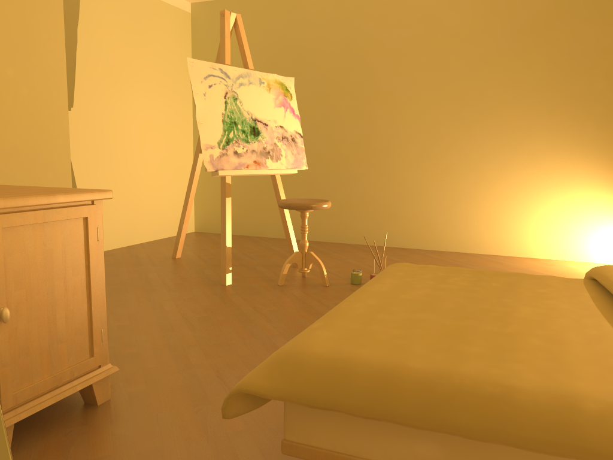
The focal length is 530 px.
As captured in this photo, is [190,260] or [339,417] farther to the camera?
[190,260]

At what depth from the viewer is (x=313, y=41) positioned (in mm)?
5052

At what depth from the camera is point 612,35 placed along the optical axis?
4116 millimetres

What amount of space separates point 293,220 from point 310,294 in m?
2.18

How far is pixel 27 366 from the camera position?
4.96 ft

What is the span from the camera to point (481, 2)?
4447 millimetres

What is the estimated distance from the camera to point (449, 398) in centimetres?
98

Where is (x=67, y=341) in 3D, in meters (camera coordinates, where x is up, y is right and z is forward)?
(-0.34, -0.74, 1.64)

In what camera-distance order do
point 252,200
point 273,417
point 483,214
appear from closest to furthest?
point 273,417, point 483,214, point 252,200

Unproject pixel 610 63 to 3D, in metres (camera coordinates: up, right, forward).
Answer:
(1.30, 2.37, 4.15)

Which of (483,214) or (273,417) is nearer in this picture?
(273,417)

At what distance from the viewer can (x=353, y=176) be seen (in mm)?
5064

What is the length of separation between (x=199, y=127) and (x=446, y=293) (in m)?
2.18

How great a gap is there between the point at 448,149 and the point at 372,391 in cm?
397

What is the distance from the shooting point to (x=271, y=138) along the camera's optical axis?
12.6 ft

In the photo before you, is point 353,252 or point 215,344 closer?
point 215,344

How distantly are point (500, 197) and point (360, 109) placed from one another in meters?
1.49

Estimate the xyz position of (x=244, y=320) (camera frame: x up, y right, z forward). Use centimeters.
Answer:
(-46, -32, 273)

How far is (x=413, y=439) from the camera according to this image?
107 cm

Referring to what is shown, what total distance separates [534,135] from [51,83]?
3.66 meters

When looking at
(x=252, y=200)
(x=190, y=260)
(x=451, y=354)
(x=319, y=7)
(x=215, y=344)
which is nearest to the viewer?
(x=451, y=354)

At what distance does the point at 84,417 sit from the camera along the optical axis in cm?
170

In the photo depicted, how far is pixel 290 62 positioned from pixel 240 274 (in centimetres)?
241
